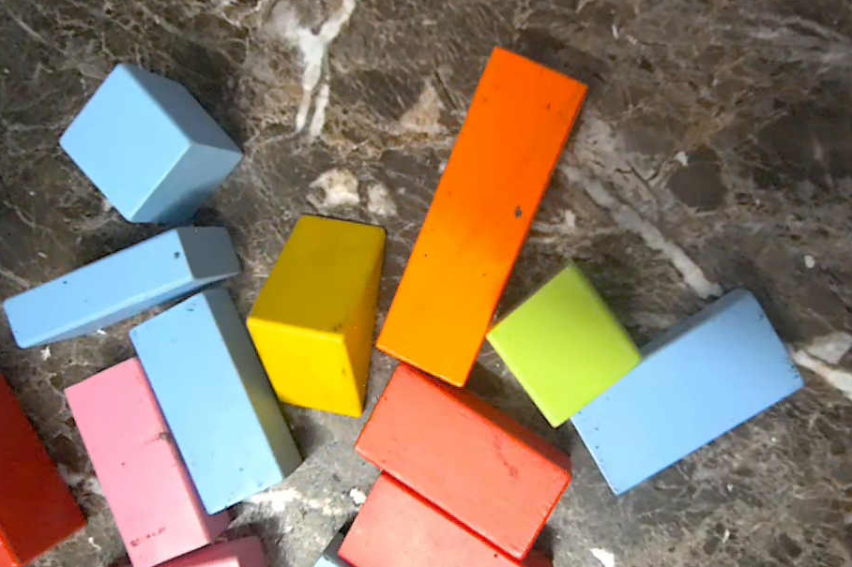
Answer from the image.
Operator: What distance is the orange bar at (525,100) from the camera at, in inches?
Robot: about 7.0 in
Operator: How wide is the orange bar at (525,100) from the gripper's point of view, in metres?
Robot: about 0.028 m
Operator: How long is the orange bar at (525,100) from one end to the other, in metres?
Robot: about 0.088 m
